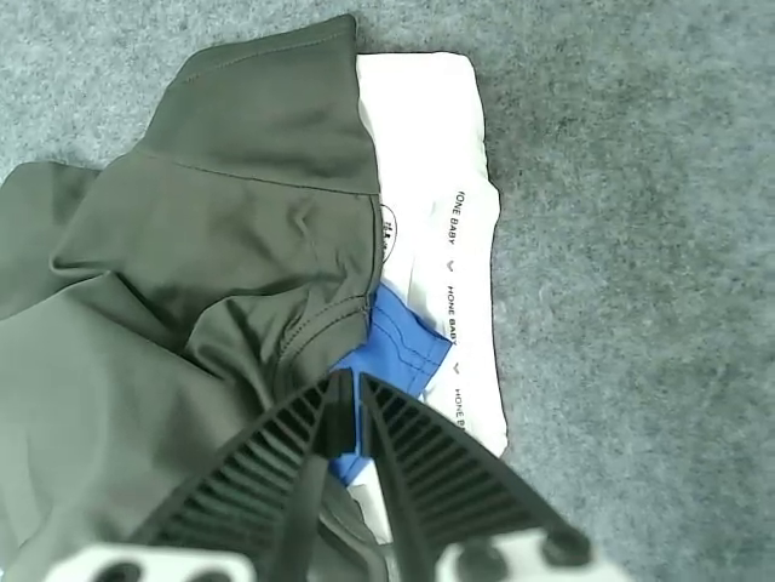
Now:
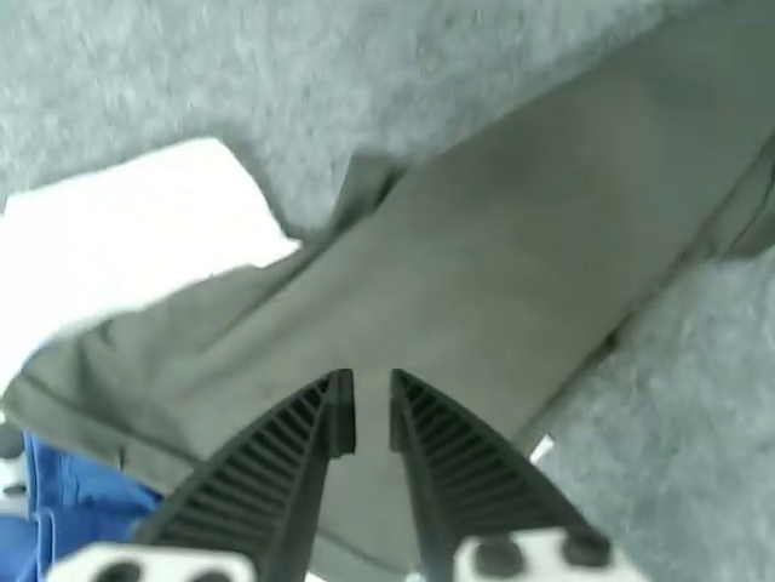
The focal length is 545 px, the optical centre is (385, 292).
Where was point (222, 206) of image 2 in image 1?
[448, 127]
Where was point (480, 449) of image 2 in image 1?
on the gripper
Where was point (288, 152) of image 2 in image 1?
[522, 98]
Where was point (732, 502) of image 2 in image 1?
out of view
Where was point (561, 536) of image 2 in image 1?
on the gripper
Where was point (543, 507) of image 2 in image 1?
on the gripper
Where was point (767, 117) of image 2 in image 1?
out of view
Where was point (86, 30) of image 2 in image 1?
out of view
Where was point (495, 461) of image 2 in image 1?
on the gripper
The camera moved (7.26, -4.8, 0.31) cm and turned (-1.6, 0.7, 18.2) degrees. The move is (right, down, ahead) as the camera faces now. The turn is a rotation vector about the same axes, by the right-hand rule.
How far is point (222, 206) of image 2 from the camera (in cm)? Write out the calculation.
Same point in image 1: (448, 127)
Lens distortion: small
Corrected for the turn = (448, 127) rotated by (1.6, -0.7, -18.2) degrees = (384, 100)
Shift in x = 384 - 222 = 162 px
Pixels from centre = 384 - 385 = -1 px
Depth = (focal length * move right - pixels from centre * move ahead) / shift = (545 * 7.26 - (-1) * 0.31) / 162 = (3956.7 - (-0.31)) / 162 = 3957.01 / 162 = 24.4 cm
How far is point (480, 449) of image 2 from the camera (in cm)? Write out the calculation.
Same point in image 1: it moves with the camera, so can't triangulate
Estimated depth ≈ 10.1 cm
